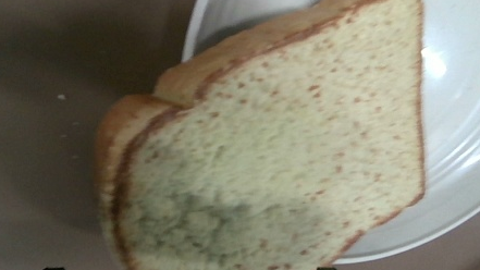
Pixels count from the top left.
Q: For a two-finger grasp, how wide is the slice at (281, 168), in cm?
A: 12.7
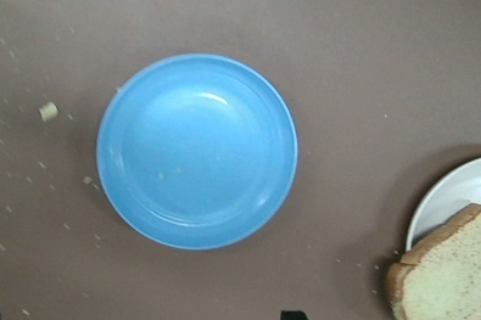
Q: For a two-finger grasp, how wide is the blue plate at (197, 150), in cm?
A: 20.0
